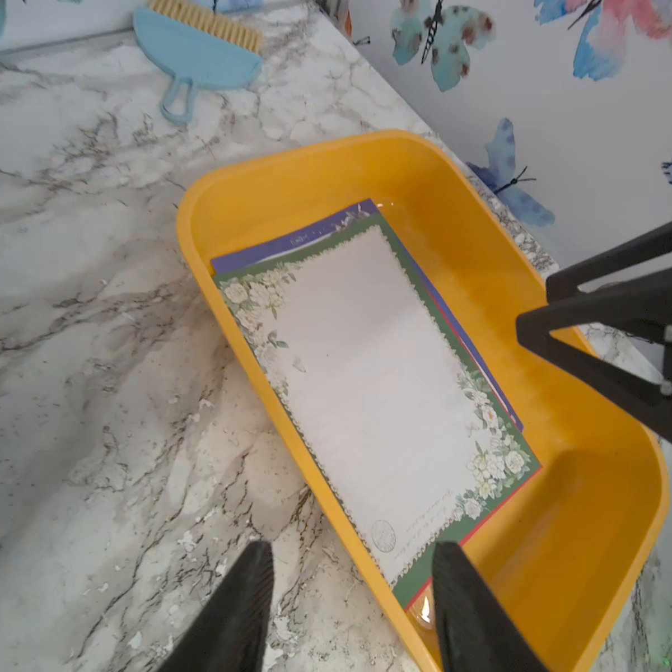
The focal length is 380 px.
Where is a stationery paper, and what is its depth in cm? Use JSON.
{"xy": [406, 423], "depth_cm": 29.5}
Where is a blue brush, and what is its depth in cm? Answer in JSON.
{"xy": [204, 47], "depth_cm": 37.0}
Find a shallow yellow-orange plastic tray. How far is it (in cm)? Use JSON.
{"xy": [559, 551], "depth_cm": 27.7}
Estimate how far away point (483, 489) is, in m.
0.296
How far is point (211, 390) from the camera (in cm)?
26.0
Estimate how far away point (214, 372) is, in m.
0.265
